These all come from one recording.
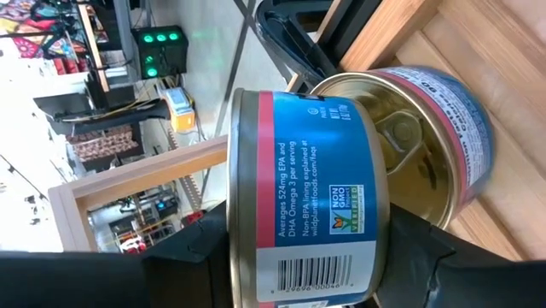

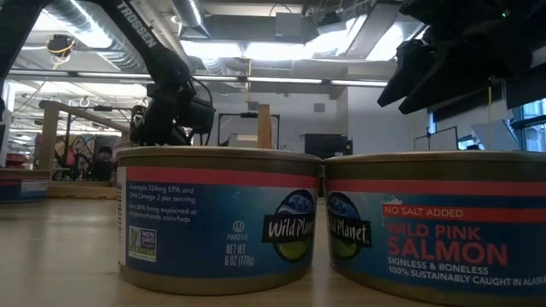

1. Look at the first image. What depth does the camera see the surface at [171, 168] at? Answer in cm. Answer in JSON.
{"estimate_cm": 14.8}
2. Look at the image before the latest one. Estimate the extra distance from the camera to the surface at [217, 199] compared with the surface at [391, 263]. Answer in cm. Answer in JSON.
{"estimate_cm": 339.2}
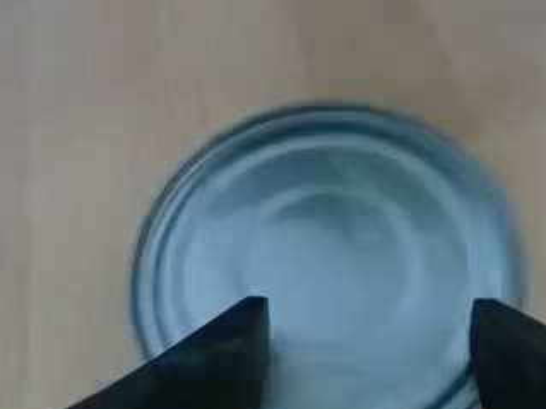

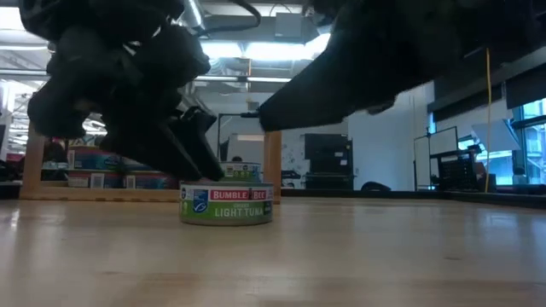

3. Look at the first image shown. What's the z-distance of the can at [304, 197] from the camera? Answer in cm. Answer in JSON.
{"estimate_cm": 7.4}
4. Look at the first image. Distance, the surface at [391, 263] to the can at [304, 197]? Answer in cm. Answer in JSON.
{"estimate_cm": 3.1}
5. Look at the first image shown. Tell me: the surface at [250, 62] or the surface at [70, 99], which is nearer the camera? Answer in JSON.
{"estimate": "surface at [250, 62]"}
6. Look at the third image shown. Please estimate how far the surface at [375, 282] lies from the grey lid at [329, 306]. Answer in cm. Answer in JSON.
{"estimate_cm": 1.1}
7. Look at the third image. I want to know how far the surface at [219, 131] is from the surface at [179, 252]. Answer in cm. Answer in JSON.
{"estimate_cm": 6.4}
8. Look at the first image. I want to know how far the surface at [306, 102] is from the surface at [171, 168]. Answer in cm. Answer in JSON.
{"estimate_cm": 9.0}
